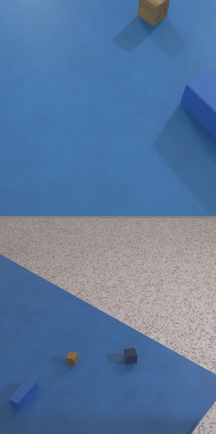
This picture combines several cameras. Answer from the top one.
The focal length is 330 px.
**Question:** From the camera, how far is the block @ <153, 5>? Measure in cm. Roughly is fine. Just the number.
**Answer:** 34

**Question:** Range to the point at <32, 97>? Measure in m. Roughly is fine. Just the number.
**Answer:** 0.31

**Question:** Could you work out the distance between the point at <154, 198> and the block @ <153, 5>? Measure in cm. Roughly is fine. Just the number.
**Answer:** 19

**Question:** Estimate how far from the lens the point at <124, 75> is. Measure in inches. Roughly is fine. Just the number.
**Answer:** 13

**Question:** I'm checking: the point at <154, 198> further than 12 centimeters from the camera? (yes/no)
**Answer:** Yes.

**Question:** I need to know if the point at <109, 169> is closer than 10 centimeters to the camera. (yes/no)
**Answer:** No.

